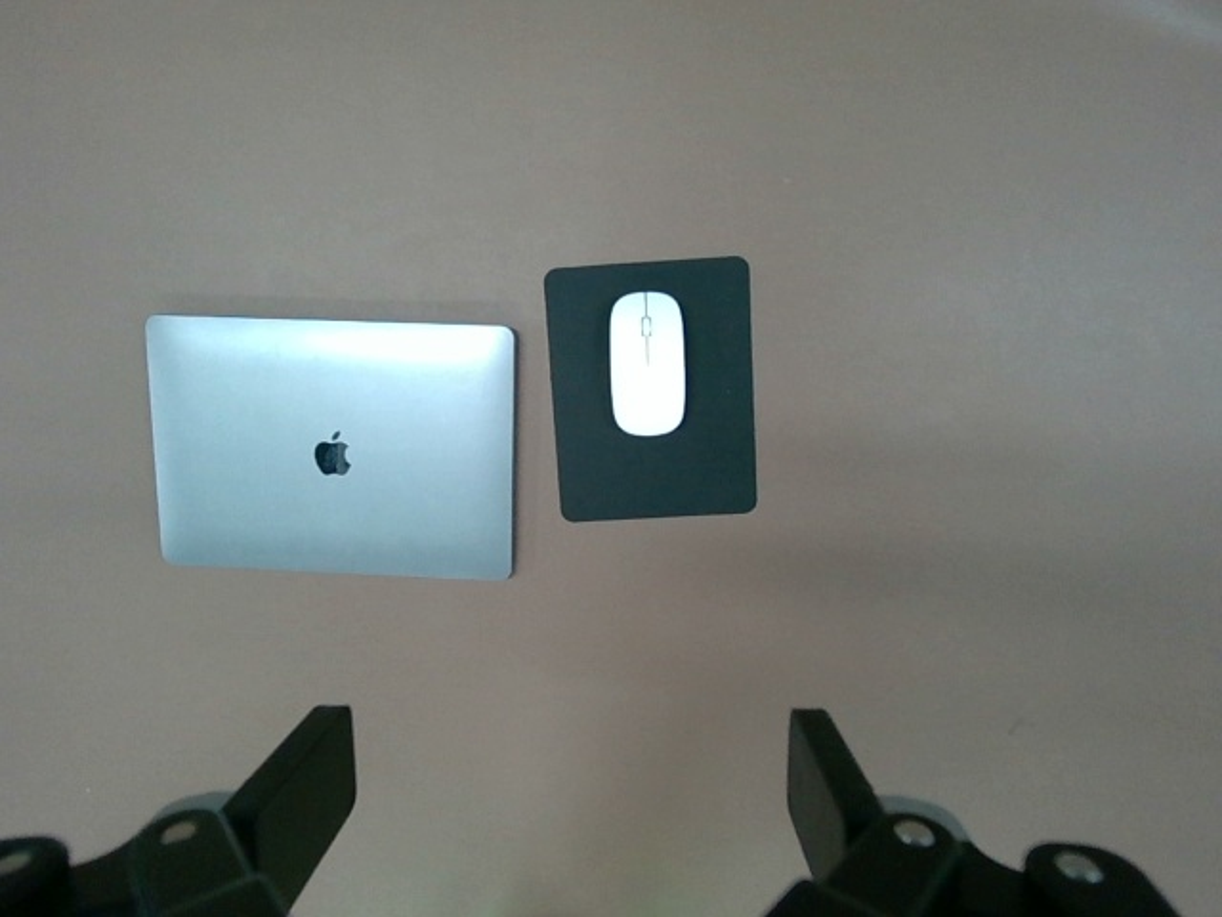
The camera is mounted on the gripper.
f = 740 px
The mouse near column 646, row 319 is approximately 5.9 centimeters in width.
